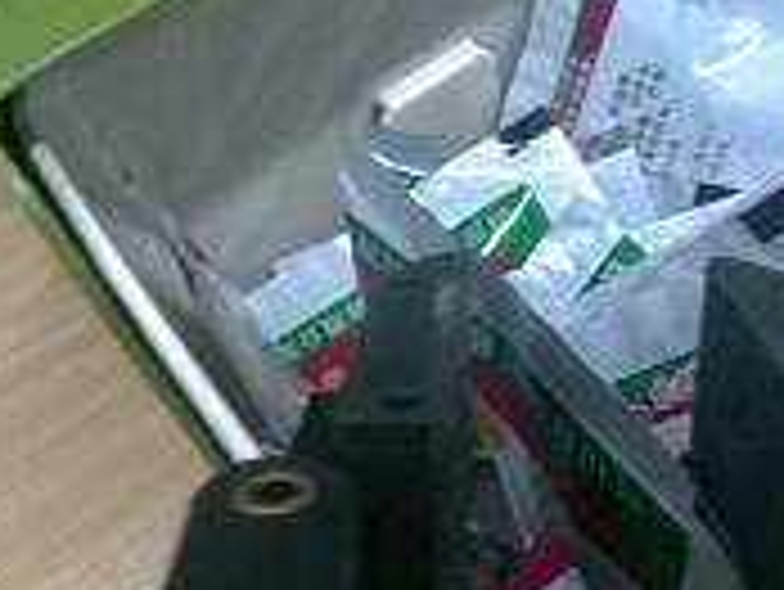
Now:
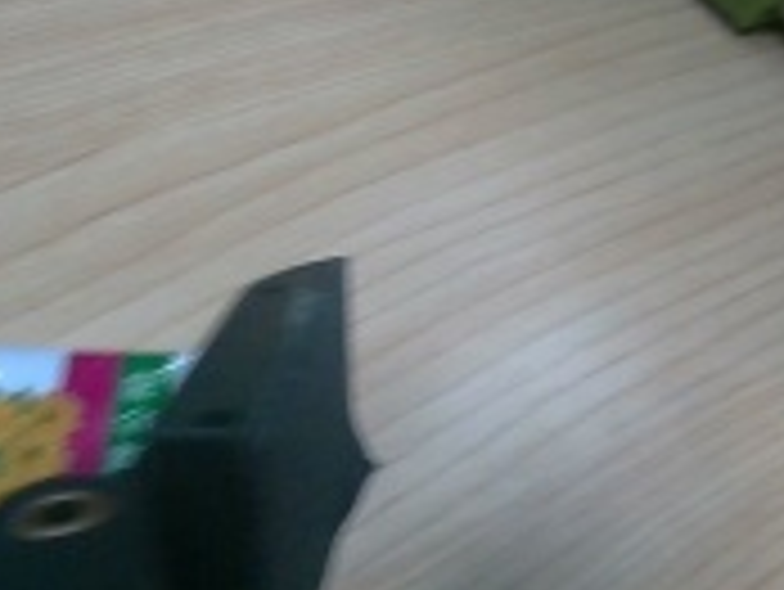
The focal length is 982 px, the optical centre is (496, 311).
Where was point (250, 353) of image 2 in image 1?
on the gripper
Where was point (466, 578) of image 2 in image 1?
out of view
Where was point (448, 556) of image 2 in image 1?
out of view
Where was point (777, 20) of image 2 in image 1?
hidden
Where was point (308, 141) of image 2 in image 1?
out of view
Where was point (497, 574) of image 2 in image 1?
out of view
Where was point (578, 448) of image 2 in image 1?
out of view
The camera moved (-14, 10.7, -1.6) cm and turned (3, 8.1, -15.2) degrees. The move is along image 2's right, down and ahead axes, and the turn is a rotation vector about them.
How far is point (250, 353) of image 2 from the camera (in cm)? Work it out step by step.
Same point in image 1: it moves with the camera, so can't triangulate
Depth by eye ≈ 8.1 cm
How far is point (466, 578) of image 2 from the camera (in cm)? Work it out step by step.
Same point in image 1: out of view, so can't triangulate
Depth by eye ≈ 13.0 cm
